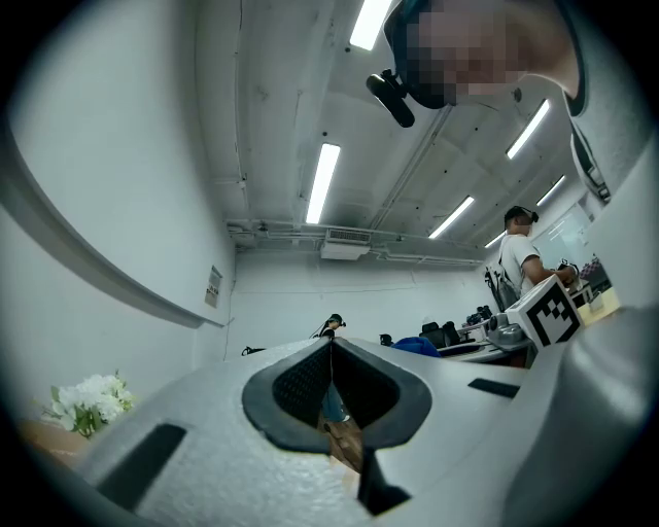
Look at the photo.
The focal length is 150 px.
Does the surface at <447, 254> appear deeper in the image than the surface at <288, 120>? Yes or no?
yes

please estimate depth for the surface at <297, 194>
7.1 feet

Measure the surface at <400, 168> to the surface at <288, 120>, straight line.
5.8 feet

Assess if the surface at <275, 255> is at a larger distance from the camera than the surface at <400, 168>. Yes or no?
yes

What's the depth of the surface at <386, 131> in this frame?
5.4 feet

